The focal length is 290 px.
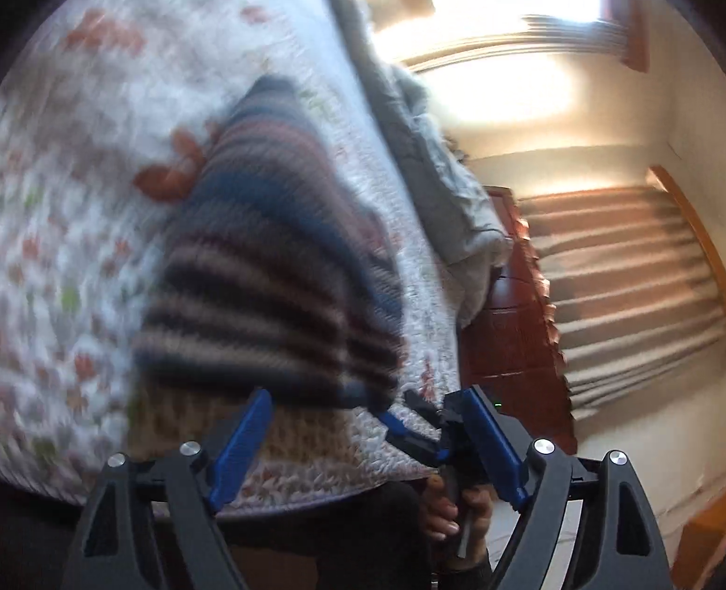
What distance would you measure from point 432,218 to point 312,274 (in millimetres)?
1001

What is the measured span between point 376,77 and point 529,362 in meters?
1.413

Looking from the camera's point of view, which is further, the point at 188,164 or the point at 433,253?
the point at 433,253

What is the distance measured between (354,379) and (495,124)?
7.778ft

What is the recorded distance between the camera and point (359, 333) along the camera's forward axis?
0.721 ft

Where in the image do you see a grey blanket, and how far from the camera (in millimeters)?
[432,179], 1001 millimeters

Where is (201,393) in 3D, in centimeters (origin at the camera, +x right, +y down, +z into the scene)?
(-8.6, 5.1, 12.9)

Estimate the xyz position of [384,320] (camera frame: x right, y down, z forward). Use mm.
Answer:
(19, 23, 256)

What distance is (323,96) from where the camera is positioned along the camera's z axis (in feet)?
1.497

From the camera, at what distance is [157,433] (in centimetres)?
9.8

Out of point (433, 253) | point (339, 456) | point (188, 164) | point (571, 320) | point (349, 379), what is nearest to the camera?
point (188, 164)

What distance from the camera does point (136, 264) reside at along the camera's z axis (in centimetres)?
11.0

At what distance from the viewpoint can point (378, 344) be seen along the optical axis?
0.813 ft

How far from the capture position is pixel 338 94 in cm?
56.7

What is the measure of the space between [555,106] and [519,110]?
13.04 inches

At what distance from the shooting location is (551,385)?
1.133m

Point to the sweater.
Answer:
(272,273)

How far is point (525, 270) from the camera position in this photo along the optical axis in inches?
57.92

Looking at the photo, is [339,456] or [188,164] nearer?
[188,164]
